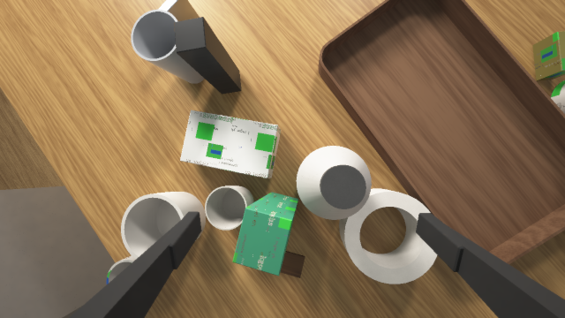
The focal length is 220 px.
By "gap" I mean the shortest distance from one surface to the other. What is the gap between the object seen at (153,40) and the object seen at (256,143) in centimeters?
5.2
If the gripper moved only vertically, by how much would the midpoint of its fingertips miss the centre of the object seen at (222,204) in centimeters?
11.1
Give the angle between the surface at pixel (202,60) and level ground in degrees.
90
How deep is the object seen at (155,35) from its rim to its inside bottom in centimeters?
9.5
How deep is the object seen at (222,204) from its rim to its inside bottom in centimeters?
5.0
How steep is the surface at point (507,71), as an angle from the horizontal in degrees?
90
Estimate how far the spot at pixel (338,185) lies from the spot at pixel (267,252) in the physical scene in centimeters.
9.1
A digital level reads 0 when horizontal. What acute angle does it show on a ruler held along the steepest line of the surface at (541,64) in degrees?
90
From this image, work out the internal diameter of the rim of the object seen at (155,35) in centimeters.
6.0
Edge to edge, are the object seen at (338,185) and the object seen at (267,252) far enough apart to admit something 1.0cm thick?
Yes
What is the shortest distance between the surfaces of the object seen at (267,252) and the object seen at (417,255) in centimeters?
6.6
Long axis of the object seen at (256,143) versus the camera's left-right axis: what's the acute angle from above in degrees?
11
